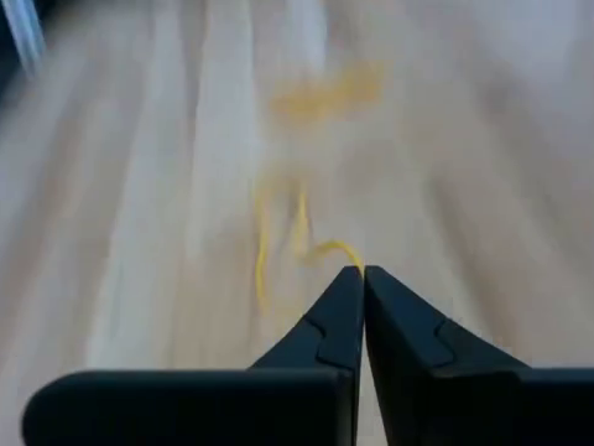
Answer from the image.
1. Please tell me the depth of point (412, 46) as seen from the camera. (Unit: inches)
Close to 10.3 inches.
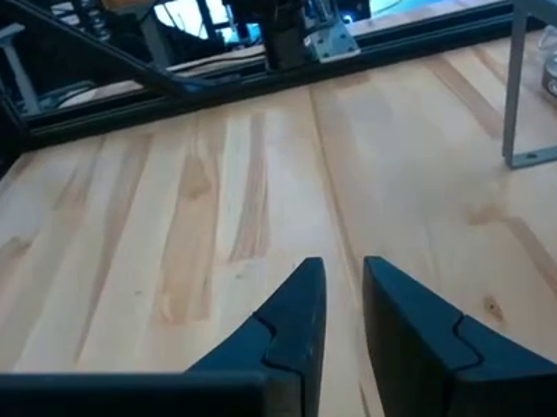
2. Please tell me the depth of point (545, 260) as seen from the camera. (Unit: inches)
Close to 10.5 inches.
